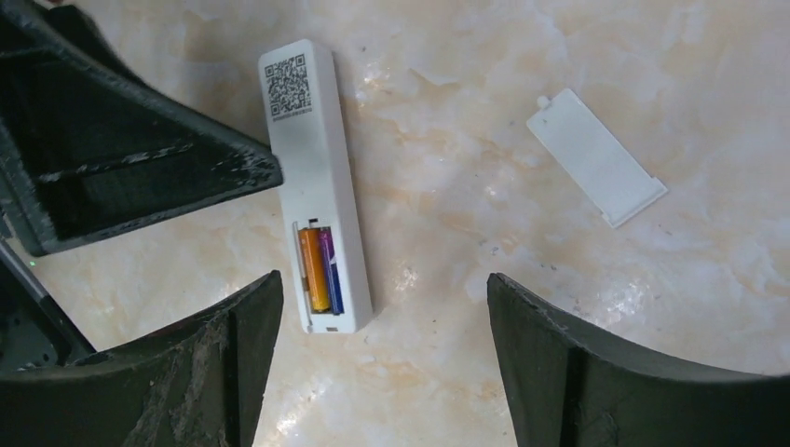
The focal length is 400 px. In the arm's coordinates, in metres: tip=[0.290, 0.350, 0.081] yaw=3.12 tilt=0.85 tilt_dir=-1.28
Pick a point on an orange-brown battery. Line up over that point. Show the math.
Orange-brown battery: pixel (308, 235)
Going straight down, the gripper lands at: (427, 257)
Gap right in the image ~ -0.057 m
Gap up in the image ~ 0.012 m
Image right, in the arm's axes = (cos(yaw), sin(yaw)) = (cos(3.12), sin(3.12)) = (-1.000, 0.022)
Image up, in the arm's axes = (-sin(yaw), cos(yaw)) = (-0.022, -1.000)
Move = gap right * image right + gap up * image up = -0.057 * (-1.000, 0.022) + 0.012 * (-0.022, -1.000) = (0.057, -0.013) m
Goal = tip + move = (0.290, 0.350) + (0.057, -0.013) = (0.347, 0.337) m
Distance to move = sqrt(0.057**2 + (-0.013)**2) = 0.058 m
Lined up already (within 0.02 m)? 0.058 >= 0.02, so no
